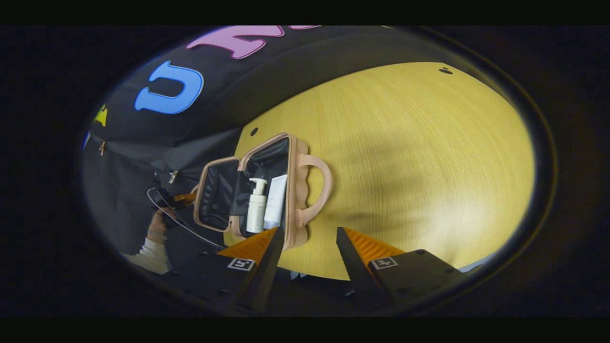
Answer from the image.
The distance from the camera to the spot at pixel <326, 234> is 0.282 m.
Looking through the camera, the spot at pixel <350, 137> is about 0.308 m away.
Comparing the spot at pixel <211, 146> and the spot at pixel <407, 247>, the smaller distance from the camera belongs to the spot at pixel <407, 247>.
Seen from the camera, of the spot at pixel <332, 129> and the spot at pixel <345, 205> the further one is the spot at pixel <332, 129>.
